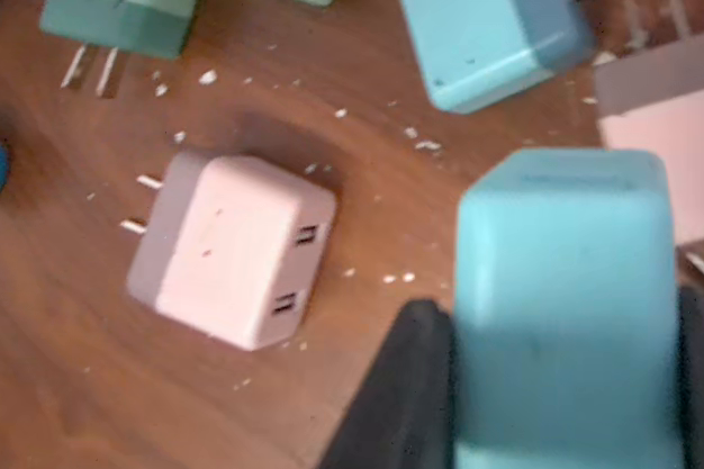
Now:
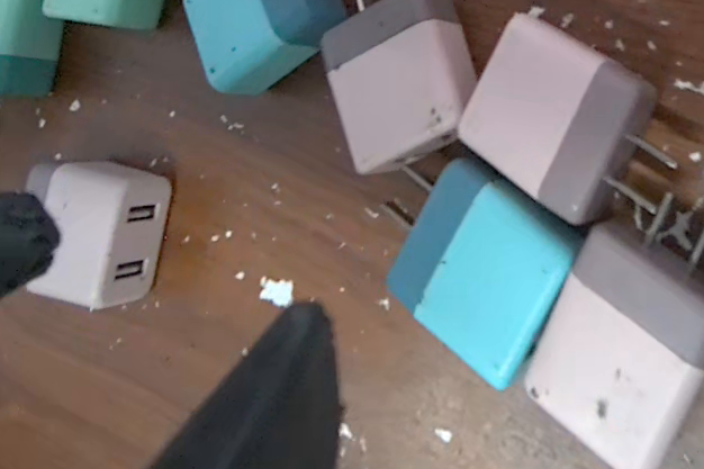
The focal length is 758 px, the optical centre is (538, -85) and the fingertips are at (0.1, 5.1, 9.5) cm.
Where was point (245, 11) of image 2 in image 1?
[491, 18]
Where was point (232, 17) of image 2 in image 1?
[471, 21]
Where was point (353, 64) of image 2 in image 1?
[641, 114]
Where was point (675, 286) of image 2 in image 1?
out of view
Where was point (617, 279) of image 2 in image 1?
out of view
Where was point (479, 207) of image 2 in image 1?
out of view
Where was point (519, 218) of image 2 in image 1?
out of view
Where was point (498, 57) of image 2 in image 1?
out of view
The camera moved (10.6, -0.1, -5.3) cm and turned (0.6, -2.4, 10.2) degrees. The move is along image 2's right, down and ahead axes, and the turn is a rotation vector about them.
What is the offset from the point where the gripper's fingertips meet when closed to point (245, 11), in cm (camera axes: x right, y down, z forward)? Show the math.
In image 1: (491, 18)
Lens distortion: small
Corrected for the turn = (491, 18) rotated by (-0.6, 2.4, -10.2) degrees = (542, 30)
Parallax in x = 542 − 245 = 297 px
Pixels from centre = 542 − 538 = 4 px
Depth = (focal length × move right − pixels from centre × move ahead) ÷ parallax = (758 × 10.6 − 4 × (-5.3)) ÷ 297 = (8034.8 − (-21.2)) ÷ 297 = 8056 ÷ 297 = 27.1 cm
Right of the camera ≈ -10.5 cm
Down from the camera ≈ 3.2 cm
From the fingertips = (right, down, depth) − fingertips = (-10.5, 3.2, 27.1) − (0.1, 5.1, 9.5) = (-10.6, -1.9, 17.6) cm
Between the fingers? no
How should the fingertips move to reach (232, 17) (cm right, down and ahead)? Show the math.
In image 1: (471, 21)
Lens distortion: small
Corrected for the turn = (471, 21) rotated by (-0.6, 2.4, -10.2) degrees = (523, 36)
Parallax in x = 523 − 232 = 291 px
Pixels from centre = 523 − 538 = -15 px
Depth = (focal length × move right − pixels from centre × move ahead) ÷ parallax = (758 × 10.6 − (-15) × (-5.3)) ÷ 291 = (8034.8 − 79.5) ÷ 291 = 7955.3 ÷ 291 = 27.3 cm
Right of the camera ≈ -11.1 cm
Down from the camera ≈ 3.5 cm
From the fingertips = (right, down, depth) − fingertips = (-11.1, 3.5, 27.3) − (0.1, 5.1, 9.5) = (-11.2, -1.6, 17.8) cm
Between the fingers? no
